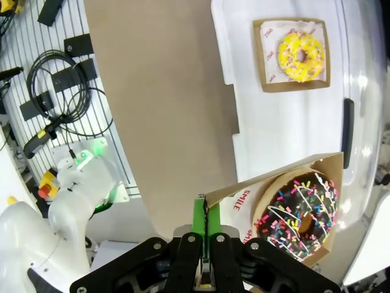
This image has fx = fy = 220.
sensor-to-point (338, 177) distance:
7.2 inches
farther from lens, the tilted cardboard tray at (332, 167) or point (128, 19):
point (128, 19)
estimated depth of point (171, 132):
18.0 inches
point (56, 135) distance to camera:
24.5 inches
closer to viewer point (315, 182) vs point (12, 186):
point (315, 182)
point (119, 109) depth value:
17.3 inches
